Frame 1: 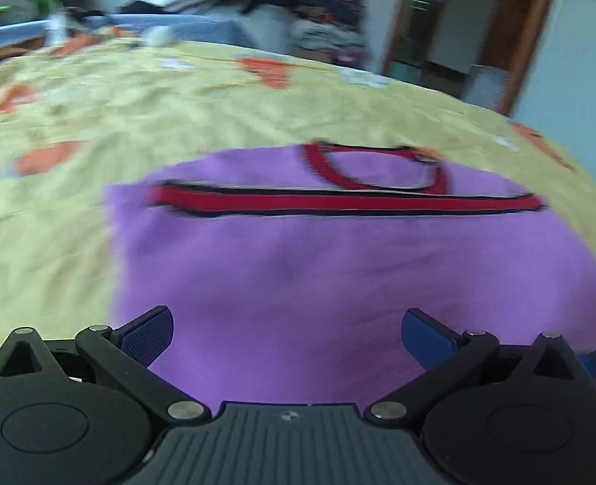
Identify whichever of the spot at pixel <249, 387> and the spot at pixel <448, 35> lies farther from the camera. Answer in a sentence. The spot at pixel <448, 35> is farther.
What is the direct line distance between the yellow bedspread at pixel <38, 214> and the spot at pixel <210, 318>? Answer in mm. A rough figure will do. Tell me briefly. 180 mm or so.
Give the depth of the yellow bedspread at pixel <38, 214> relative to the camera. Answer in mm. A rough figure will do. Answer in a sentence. That's 227 mm.
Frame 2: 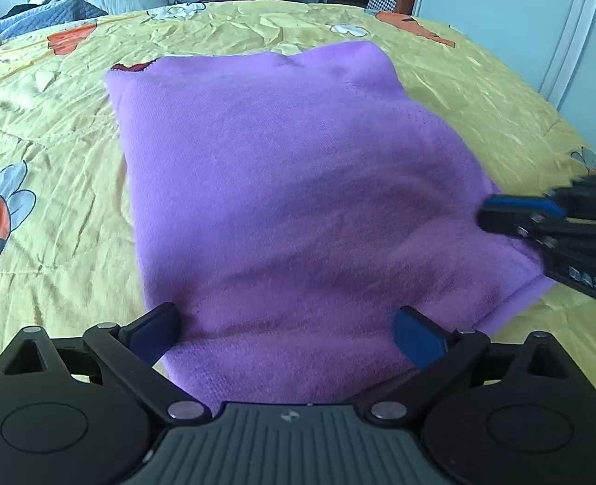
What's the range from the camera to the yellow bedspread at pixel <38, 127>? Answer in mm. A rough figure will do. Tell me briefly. 239 mm.
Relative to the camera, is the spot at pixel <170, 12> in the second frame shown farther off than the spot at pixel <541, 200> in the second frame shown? yes
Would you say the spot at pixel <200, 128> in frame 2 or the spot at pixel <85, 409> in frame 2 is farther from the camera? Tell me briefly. The spot at pixel <200, 128> in frame 2, I'd say.
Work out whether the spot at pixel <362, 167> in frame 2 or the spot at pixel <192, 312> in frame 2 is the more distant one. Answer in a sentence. The spot at pixel <362, 167> in frame 2 is deeper.
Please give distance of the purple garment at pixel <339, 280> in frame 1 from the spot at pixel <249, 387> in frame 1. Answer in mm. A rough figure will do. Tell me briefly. About 97 mm.
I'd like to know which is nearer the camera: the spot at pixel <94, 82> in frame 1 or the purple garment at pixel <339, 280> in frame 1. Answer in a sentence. The nearer one is the purple garment at pixel <339, 280> in frame 1.
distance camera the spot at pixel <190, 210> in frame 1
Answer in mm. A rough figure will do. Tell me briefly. 243 mm from the camera.
